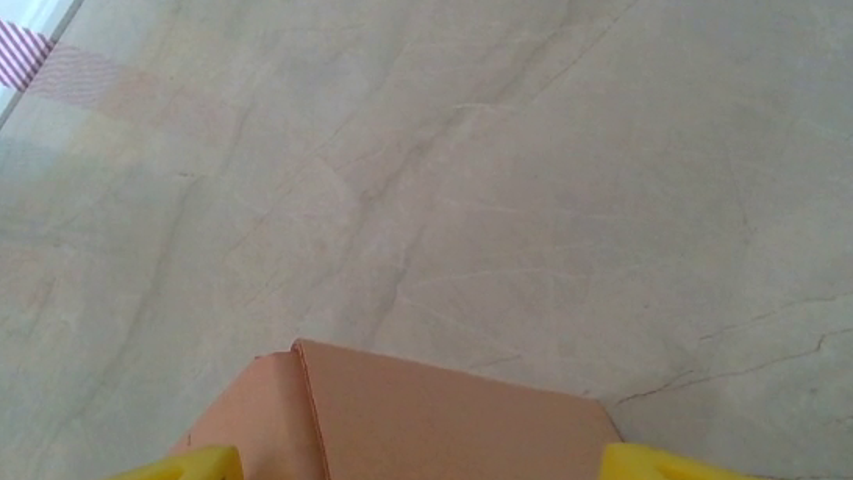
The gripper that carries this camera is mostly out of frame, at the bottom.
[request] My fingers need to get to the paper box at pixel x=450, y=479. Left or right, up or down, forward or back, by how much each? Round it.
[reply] 1 cm to the right; 1 cm down; 1 cm forward.
